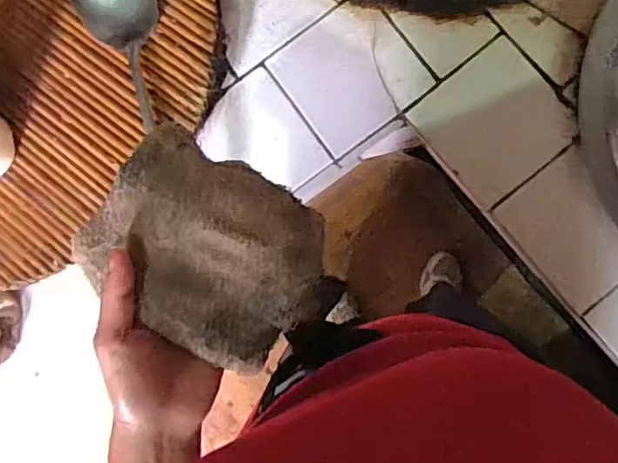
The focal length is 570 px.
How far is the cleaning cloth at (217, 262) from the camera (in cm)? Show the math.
Opposite edges: (119, 169), (327, 312)
Actual size ~ 17.6 cm
Apparent size = sqrt((327 - 119)**2 + (312 - 169)**2) = 252 px
Distance = focal length * actual size / apparent size = 570 * 17.6 / 252 = 39.8 cm
